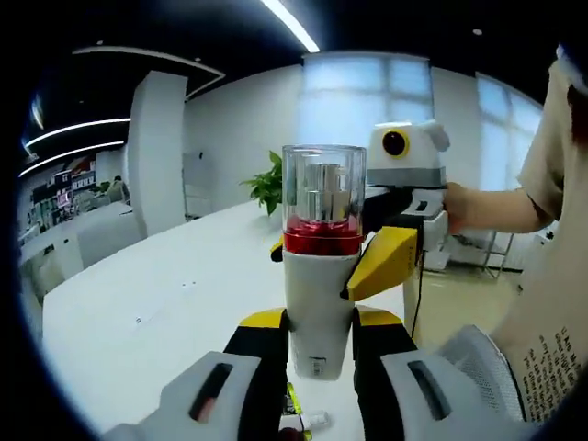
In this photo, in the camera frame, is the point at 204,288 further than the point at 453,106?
No

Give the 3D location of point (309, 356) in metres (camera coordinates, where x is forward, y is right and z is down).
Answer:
(0.098, -0.002, 0.078)

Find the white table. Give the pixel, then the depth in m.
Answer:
[165,303], 0.387 m

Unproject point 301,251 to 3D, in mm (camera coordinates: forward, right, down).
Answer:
(83, -5, 11)

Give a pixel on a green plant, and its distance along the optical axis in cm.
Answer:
(268, 184), 94.4 cm

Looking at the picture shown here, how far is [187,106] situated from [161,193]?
179.1cm

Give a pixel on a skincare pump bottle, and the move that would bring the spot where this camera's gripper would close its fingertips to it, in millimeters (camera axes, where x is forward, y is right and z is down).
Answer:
[320,276], offset (-40, 6, -28)

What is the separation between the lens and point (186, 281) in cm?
49.7

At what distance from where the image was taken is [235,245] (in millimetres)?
772

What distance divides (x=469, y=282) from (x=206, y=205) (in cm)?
390.2

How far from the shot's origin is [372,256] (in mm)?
86

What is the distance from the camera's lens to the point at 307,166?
7.7cm

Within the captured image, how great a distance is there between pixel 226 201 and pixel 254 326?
9.673ft

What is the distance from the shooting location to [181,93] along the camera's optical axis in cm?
175.3

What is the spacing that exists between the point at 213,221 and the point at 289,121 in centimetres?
168.7

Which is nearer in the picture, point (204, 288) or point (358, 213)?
point (358, 213)

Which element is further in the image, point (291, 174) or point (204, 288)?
point (204, 288)

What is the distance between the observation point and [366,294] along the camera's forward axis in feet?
0.263

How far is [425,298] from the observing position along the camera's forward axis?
1.533 meters

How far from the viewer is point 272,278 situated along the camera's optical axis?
0.571 metres
